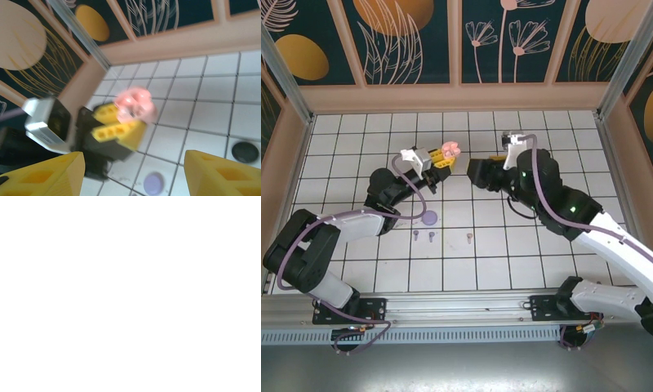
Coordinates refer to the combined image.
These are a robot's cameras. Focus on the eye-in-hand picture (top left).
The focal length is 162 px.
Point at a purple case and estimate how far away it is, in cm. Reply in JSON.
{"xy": [153, 183], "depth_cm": 40.0}
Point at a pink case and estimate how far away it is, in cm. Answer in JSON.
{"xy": [135, 104], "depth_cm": 19.7}
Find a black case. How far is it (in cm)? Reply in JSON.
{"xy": [244, 151], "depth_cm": 34.0}
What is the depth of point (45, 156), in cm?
23.8
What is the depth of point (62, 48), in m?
0.751
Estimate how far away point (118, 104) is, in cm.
20.5
